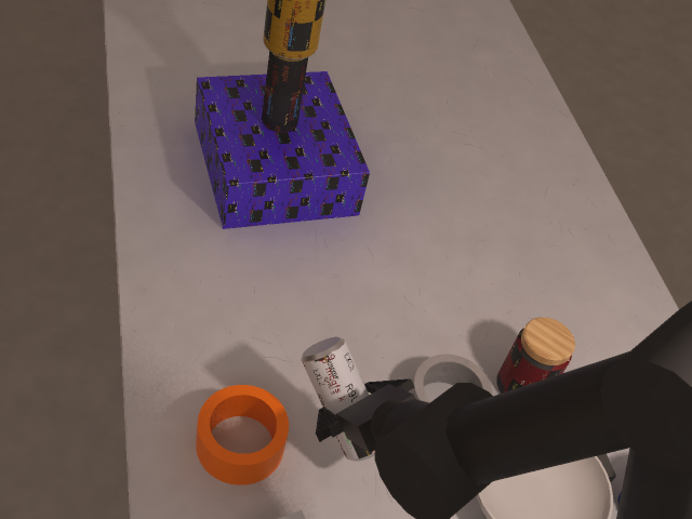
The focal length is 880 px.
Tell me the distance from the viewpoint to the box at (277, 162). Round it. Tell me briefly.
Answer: Somewhere near 1.2 m.
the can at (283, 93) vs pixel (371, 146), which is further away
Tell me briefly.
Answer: Pixel (371, 146) is more distant.
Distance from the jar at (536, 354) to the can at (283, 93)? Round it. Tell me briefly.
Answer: Around 0.5 m.
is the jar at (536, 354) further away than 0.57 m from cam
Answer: yes
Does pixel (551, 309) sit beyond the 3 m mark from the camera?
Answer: no
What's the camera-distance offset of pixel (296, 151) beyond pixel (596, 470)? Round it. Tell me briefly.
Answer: Pixel (296, 151) sits 0.2 m further back.
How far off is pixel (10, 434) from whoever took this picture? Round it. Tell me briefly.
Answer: Roughly 1.7 m from the viewpoint.
